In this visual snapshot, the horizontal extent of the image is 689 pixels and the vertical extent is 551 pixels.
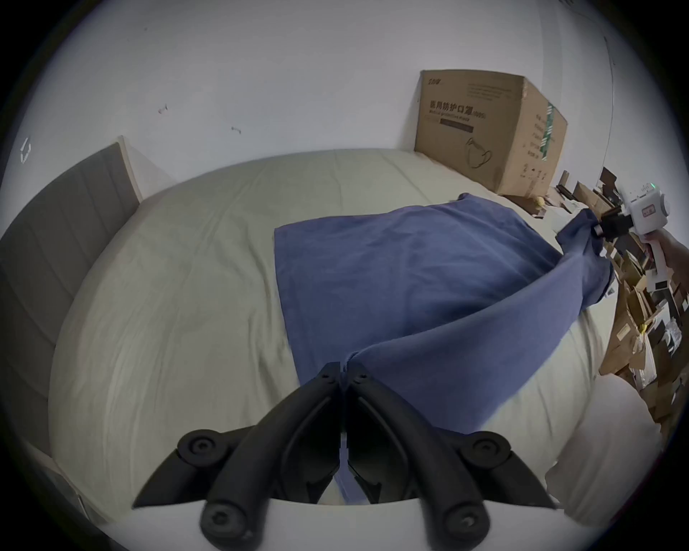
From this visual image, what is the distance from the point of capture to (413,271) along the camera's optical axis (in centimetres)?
27.4

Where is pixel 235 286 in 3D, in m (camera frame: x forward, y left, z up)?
(0.259, 0.153, -0.014)

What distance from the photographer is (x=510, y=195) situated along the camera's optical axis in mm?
611

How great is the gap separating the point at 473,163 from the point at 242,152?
40.01 inches

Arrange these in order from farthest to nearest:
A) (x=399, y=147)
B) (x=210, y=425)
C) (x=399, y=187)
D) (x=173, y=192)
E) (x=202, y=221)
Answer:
(x=399, y=147) > (x=173, y=192) > (x=399, y=187) > (x=202, y=221) > (x=210, y=425)

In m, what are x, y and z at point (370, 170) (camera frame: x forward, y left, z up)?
(0.605, -0.082, 0.344)

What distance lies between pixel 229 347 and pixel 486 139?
0.975 m

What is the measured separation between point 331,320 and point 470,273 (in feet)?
0.707

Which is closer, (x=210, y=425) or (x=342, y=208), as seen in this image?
(x=210, y=425)

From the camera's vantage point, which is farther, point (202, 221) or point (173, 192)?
point (173, 192)

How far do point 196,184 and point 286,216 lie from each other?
0.587 metres

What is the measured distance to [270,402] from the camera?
161 millimetres

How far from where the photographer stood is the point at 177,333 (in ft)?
0.660

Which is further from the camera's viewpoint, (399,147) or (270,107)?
(399,147)

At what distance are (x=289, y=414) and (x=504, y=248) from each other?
1.415 feet

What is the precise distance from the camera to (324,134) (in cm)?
82.1

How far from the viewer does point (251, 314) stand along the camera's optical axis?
8.98 inches

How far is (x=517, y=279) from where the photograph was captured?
10.07 inches

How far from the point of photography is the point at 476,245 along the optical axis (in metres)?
0.316

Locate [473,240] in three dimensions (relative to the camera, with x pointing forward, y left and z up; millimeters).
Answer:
(327, -239, 67)

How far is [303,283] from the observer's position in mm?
261

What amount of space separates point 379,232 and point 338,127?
31.66 inches

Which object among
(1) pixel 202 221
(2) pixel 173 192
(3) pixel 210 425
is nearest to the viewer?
(3) pixel 210 425
